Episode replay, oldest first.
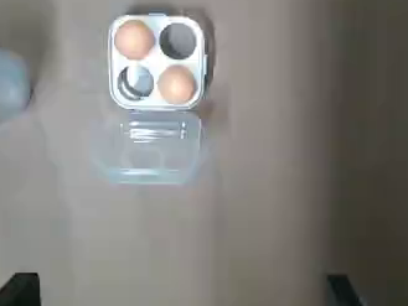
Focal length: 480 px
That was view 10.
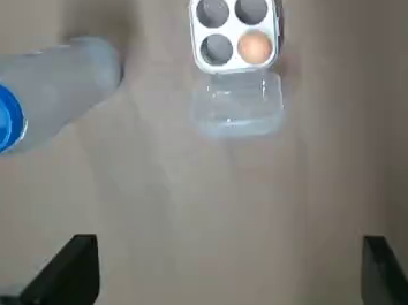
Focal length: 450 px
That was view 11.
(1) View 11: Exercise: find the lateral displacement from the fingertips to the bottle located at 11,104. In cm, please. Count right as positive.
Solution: -19.4
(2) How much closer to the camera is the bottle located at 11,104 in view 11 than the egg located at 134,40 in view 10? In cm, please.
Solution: 13.9
